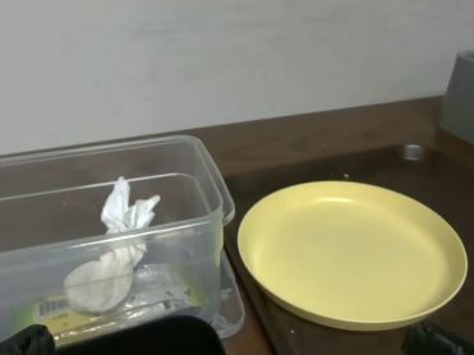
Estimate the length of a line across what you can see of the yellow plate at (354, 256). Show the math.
Real span ≈ 18.0 cm
Opposite edges: (239, 237), (466, 275)
Apparent span = sqrt((466 - 239)^2 + (275 - 237)^2) = 230 px
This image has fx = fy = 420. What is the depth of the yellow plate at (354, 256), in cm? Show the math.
Depth = focal length * real span / apparent span = 420 * 18.0 / 230 = 32.9 cm
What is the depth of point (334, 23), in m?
0.589
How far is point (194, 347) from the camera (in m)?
0.262
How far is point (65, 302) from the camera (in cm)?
26.5
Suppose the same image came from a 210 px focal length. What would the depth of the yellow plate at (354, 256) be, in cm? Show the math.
Depth = focal length * real span / apparent span = 210 * 18.0 / 230 = 16.4 cm
